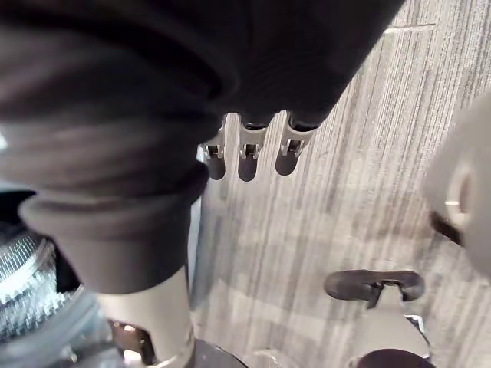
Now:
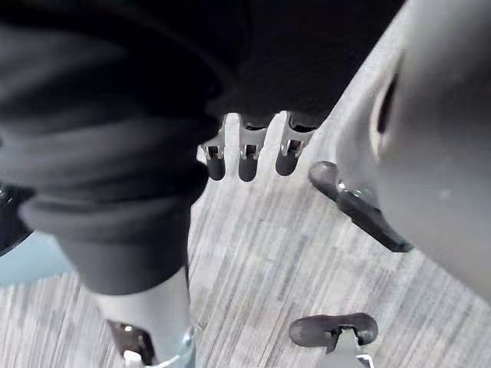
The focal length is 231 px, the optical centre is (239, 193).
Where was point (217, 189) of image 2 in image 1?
[314, 242]
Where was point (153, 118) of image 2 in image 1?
on the gripper
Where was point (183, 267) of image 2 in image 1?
on the gripper
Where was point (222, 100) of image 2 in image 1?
on the gripper
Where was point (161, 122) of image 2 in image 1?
on the gripper
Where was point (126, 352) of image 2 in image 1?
on the gripper
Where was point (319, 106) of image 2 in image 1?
on the gripper
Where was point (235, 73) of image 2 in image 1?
on the gripper
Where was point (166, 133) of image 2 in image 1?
on the gripper
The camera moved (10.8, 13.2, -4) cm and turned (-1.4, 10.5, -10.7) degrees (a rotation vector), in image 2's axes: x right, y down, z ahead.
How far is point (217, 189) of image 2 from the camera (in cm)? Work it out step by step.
In image 1: (314, 242)
Lens distortion: small
Corrected for the turn = (314, 242) rotated by (1.4, -10.5, 10.7) degrees = (260, 243)
Shift in y = 243 - 189 = 54 px
Pixels from centre = 243 - 193 = 50 px
Depth = (focal length * move down - pixels from centre * move ahead) / shift = (231 * 13.2 - 50 * (-4)) / 54 = (3049.2 - (-200)) / 54 = 3249.2 / 54 = 60.2 cm
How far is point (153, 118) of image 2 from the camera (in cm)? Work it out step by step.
In image 1: it moves with the camera, so can't triangulate
Estimated depth: about 5.0 cm
